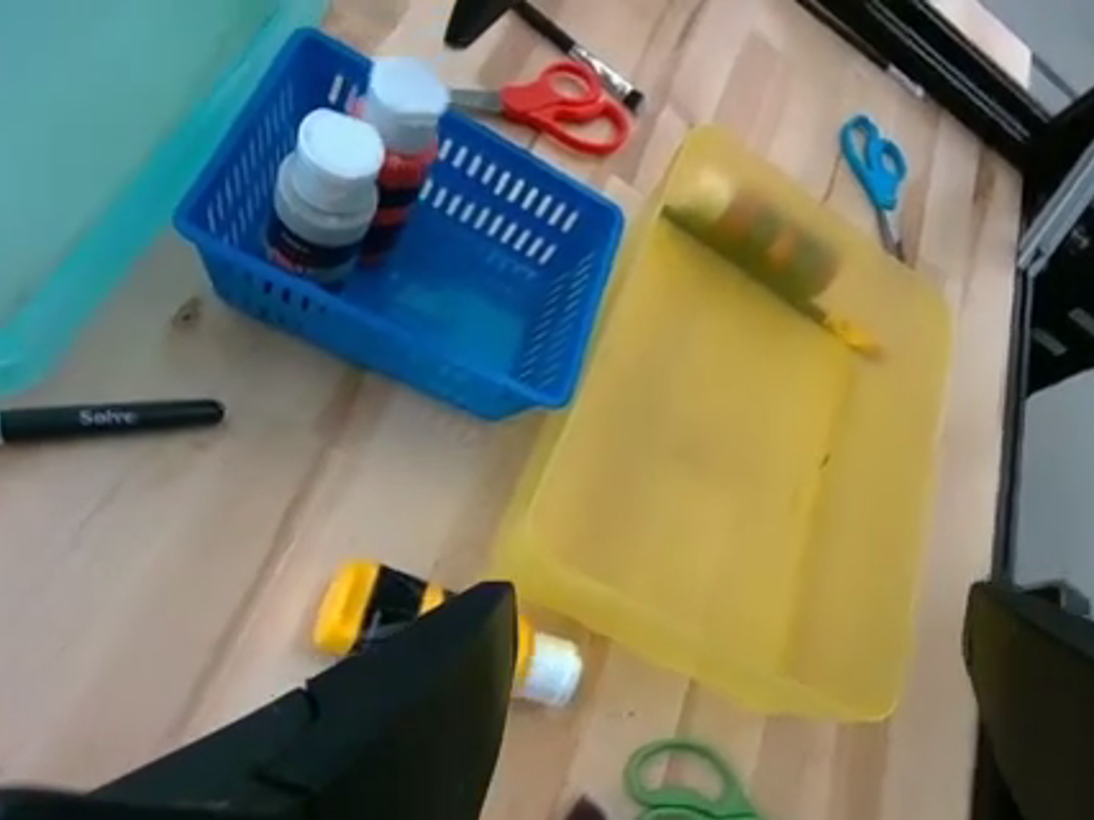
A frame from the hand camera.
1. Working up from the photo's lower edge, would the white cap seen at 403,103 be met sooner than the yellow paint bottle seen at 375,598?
no
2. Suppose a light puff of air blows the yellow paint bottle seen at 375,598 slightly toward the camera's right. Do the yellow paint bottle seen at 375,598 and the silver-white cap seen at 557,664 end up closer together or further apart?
closer together
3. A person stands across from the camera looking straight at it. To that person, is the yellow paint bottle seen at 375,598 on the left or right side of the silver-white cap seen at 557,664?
right
